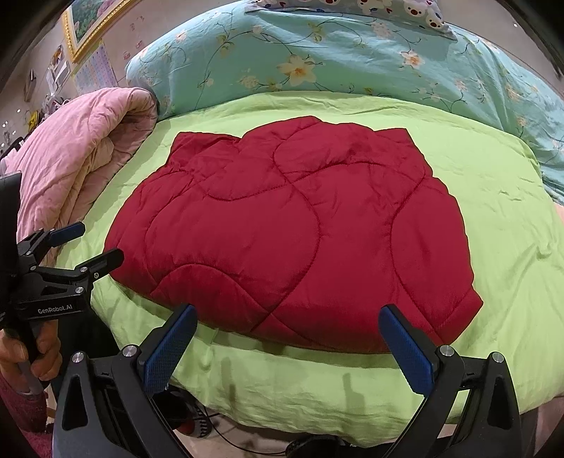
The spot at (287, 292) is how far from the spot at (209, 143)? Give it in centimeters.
29.8 centimeters
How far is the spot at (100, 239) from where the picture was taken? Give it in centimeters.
37.2 centimeters
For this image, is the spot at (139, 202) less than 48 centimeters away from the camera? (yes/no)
yes
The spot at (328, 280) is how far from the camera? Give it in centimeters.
16.5 centimeters
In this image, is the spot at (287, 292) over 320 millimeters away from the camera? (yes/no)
no
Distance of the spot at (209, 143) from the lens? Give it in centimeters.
33.4 centimeters
